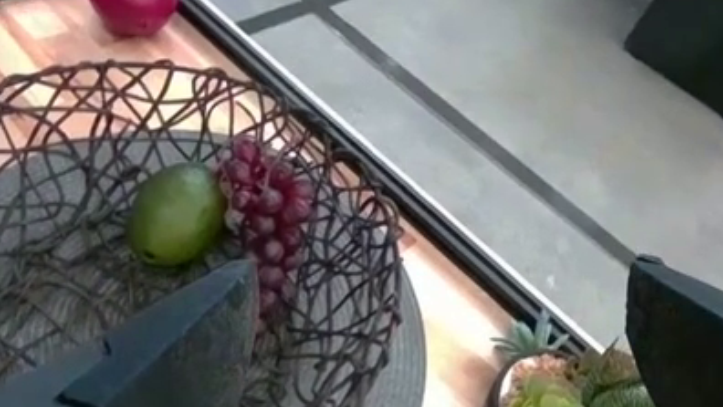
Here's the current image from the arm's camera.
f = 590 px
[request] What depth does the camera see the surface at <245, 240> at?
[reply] about 430 millimetres
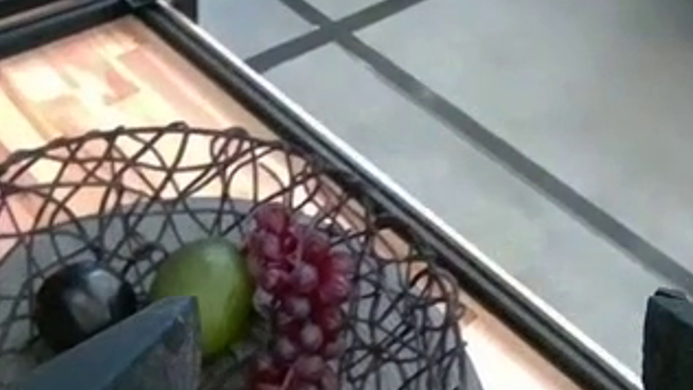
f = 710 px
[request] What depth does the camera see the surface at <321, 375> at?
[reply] about 430 millimetres
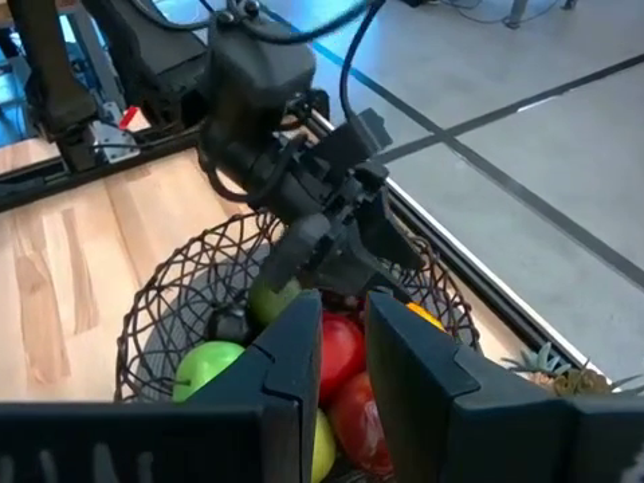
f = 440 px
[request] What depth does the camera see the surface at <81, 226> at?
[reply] about 642 millimetres
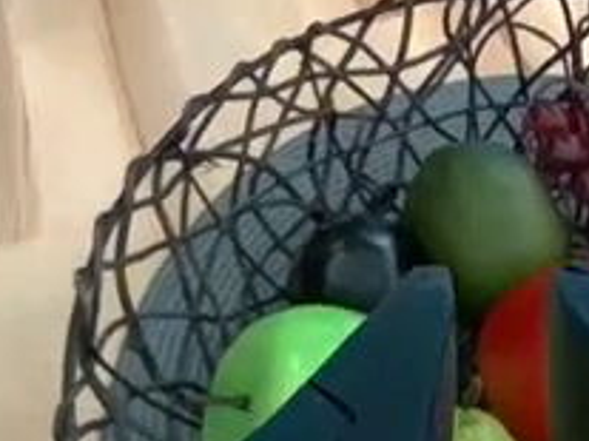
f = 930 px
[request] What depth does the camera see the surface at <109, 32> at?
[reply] about 586 millimetres
